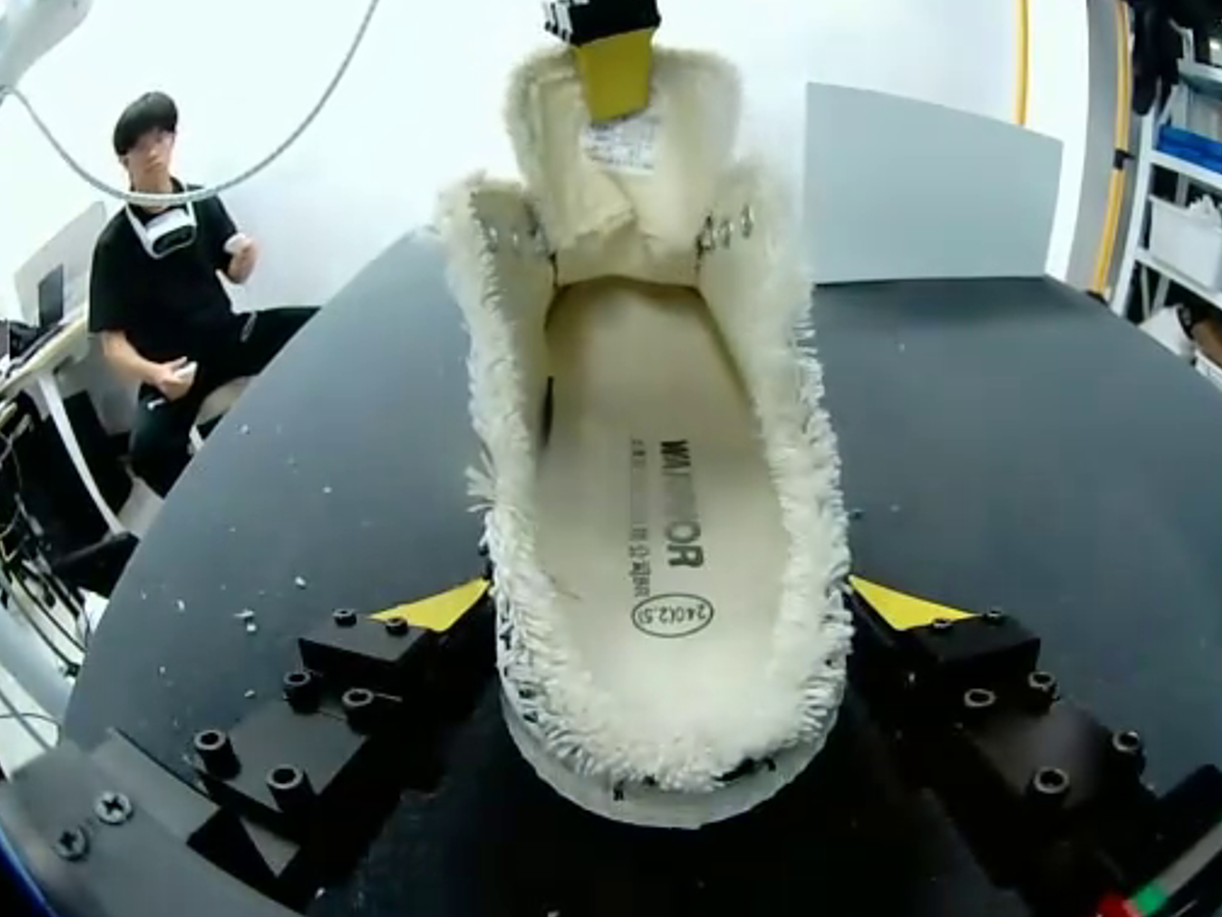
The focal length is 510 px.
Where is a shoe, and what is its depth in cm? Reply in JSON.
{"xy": [658, 476], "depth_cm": 13.0}
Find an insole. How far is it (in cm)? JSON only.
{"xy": [658, 525], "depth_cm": 12.2}
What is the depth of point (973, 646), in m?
0.067
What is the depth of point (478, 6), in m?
1.031
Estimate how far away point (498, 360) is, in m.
0.109
